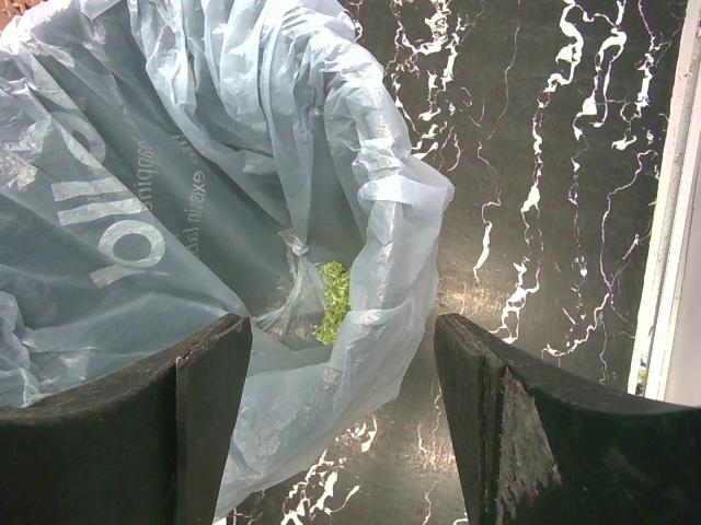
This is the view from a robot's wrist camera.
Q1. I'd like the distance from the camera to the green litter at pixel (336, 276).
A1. 42.2 centimetres.

